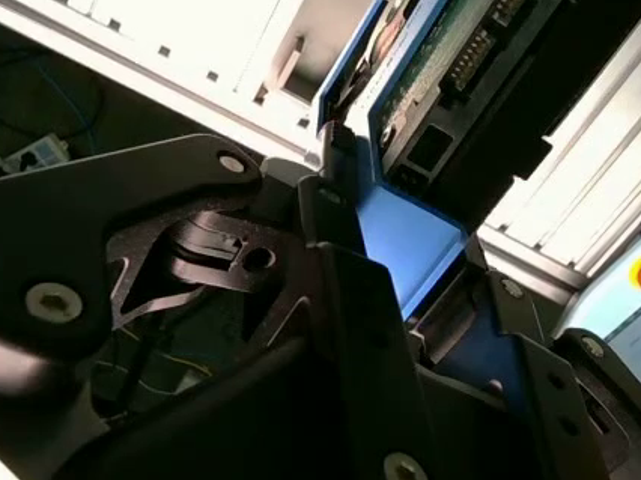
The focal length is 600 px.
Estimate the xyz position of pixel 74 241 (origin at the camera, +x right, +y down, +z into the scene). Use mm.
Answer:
(-32, 0, 77)

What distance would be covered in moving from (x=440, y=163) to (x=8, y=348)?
8.5 cm

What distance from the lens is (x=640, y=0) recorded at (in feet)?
0.326

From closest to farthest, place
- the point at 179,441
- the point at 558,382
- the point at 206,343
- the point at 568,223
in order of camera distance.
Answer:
the point at 179,441, the point at 558,382, the point at 568,223, the point at 206,343

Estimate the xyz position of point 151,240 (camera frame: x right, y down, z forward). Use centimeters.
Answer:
(-2.7, 0.0, 9.5)

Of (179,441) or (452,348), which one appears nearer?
(179,441)

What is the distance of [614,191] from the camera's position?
0.504m

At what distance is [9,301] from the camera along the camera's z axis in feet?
0.218

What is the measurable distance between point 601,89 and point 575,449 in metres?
0.445

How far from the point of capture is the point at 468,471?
0.260 feet

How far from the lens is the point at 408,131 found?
12.4 centimetres

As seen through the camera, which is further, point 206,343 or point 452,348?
point 206,343

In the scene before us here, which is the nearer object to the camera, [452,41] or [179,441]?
[179,441]

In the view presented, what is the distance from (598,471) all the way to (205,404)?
5.5cm

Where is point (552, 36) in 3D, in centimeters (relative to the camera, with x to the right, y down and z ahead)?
(4.2, -3.6, 10.4)

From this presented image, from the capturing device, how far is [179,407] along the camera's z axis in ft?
0.228

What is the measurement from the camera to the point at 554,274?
1.799ft

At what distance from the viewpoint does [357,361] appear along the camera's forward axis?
7.8 centimetres

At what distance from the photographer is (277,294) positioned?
0.112 meters

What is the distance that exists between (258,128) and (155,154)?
0.393 meters

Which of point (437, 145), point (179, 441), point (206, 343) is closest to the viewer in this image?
point (179, 441)

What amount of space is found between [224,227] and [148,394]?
1.803m

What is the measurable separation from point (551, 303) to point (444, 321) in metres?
0.488
